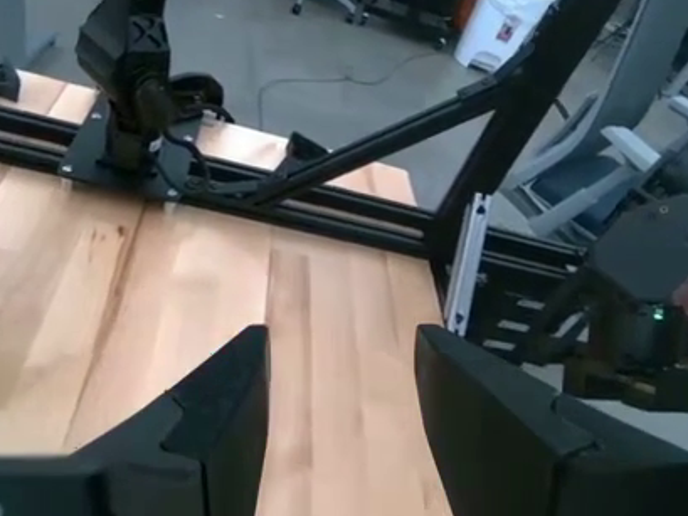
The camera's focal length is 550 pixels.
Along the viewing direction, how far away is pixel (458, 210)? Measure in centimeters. 62.0 centimeters.
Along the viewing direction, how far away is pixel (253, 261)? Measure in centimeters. 56.0 centimeters.
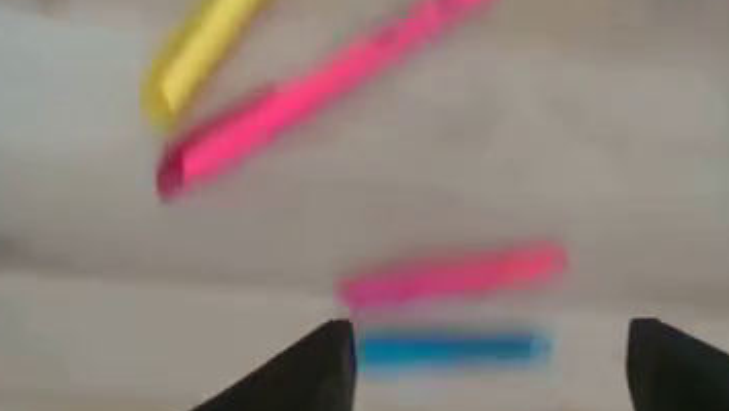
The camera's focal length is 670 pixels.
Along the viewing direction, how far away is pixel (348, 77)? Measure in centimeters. 23.5 centimeters.
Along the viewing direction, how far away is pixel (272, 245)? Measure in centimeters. 25.2 centimeters.
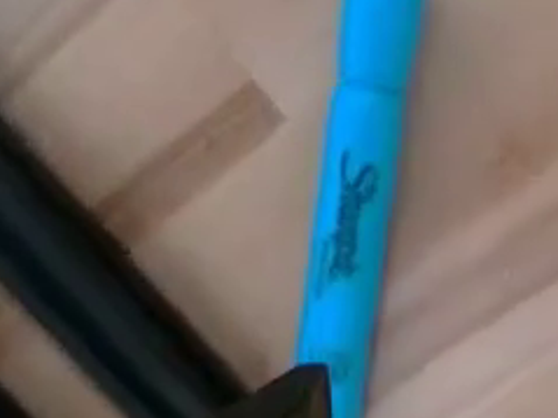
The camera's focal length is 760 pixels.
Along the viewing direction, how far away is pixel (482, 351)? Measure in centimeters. 17.9 centimeters.
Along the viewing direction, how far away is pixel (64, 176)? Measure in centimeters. 20.2 centimeters.
